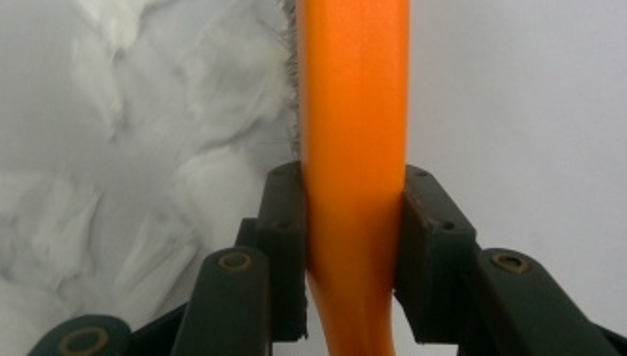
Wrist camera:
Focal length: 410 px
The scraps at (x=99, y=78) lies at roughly 0.173 m from the camera.
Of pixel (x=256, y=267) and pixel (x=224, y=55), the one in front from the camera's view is pixel (x=256, y=267).
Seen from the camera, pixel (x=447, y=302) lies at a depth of 0.078 m.
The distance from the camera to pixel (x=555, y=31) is 0.196 m.
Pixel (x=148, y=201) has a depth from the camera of 0.172 m.
